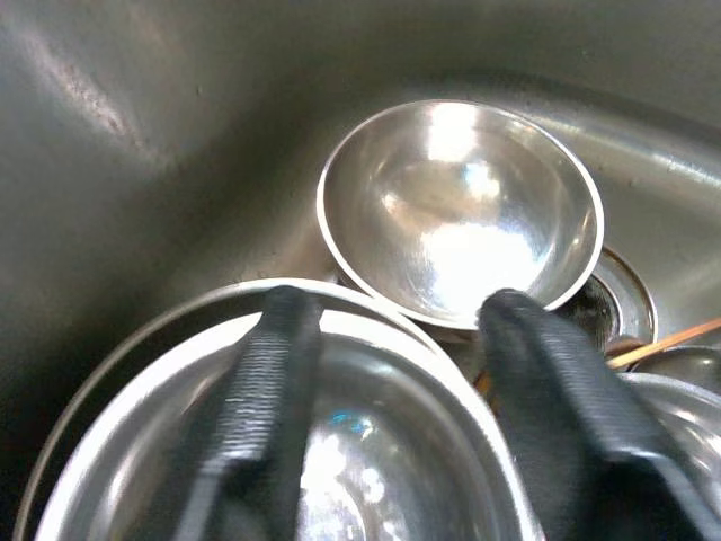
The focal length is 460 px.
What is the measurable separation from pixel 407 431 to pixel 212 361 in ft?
0.285

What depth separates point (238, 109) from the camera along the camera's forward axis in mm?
227

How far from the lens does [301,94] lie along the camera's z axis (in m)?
0.258

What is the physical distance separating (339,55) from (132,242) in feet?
0.506

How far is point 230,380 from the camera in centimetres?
6.5

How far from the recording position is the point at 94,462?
6.38 inches

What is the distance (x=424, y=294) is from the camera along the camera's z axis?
0.825 feet

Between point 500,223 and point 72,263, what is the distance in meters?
0.217

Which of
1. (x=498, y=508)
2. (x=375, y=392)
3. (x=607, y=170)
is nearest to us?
(x=498, y=508)

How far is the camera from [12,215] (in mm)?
153

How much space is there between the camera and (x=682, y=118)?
0.959ft

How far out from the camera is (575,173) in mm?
256

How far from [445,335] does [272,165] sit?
13.4cm

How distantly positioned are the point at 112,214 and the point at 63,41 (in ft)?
0.214

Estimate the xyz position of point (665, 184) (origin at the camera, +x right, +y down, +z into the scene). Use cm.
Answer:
(20.3, -5.4, 30.4)

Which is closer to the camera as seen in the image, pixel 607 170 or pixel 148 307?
pixel 148 307

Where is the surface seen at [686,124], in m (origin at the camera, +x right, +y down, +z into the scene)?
(0.210, -0.091, 0.293)

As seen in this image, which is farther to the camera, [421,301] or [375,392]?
[421,301]

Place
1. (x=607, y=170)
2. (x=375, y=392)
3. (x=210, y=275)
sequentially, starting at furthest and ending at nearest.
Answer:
(x=607, y=170) > (x=210, y=275) > (x=375, y=392)

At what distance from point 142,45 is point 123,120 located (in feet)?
0.094

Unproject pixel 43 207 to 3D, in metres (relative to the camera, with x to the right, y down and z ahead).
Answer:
(-0.113, -0.021, 0.161)

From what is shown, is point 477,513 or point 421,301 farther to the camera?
point 421,301

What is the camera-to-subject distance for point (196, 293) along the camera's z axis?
24.0cm
